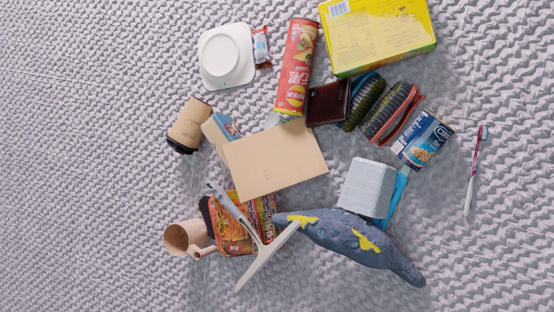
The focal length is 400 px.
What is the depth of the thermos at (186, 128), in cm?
103.8
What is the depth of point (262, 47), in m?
0.96
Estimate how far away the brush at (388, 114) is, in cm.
83.7
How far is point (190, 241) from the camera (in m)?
0.99
